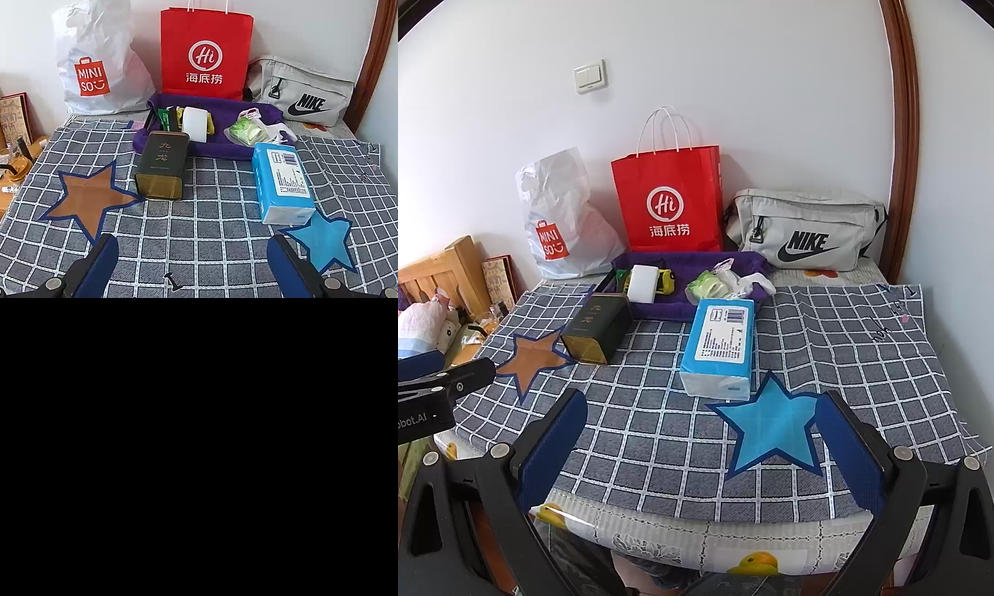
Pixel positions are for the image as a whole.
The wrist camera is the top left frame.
Quick check: width of the white sponge block @ (195, 124)? A rough figure will do. Tell me briefly.

Approximately 5 cm.

